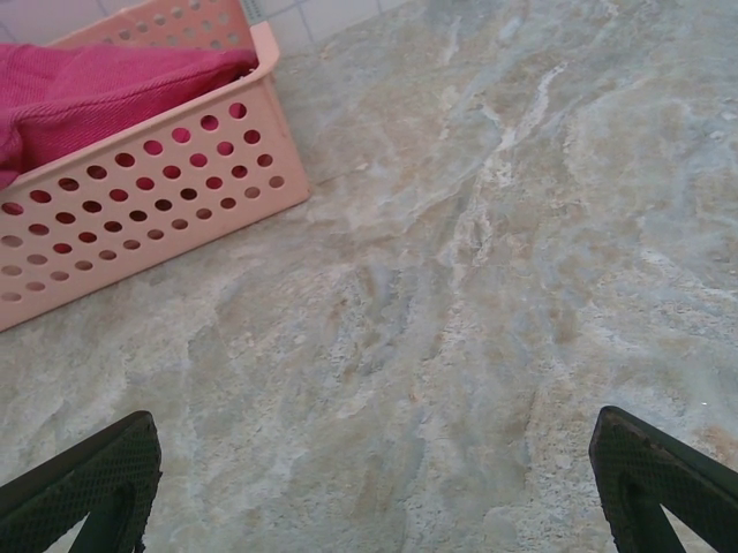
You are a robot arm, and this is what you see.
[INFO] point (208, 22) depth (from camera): 36.2cm
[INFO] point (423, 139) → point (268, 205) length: 10.3cm
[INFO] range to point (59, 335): 25.9cm
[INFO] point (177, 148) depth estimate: 22.0cm
